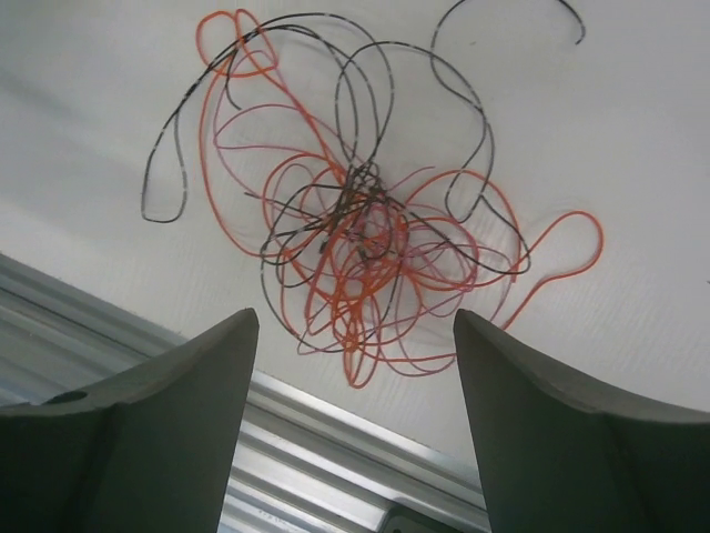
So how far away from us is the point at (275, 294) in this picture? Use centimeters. 30.7 centimeters.
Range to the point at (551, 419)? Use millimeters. 75 millimeters.
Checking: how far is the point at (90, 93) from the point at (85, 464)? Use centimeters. 32.5 centimeters.
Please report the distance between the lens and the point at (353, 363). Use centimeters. 30.8 centimeters.
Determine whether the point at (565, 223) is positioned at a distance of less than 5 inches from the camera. No.
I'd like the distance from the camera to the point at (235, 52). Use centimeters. 28.7 centimeters.
